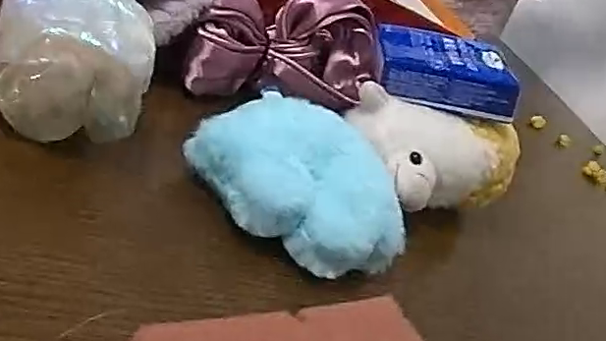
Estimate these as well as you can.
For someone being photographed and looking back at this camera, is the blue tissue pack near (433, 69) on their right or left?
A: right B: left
B
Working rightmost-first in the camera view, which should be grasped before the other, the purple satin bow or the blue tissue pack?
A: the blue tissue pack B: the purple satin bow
A
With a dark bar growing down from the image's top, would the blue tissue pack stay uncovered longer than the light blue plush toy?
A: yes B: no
B
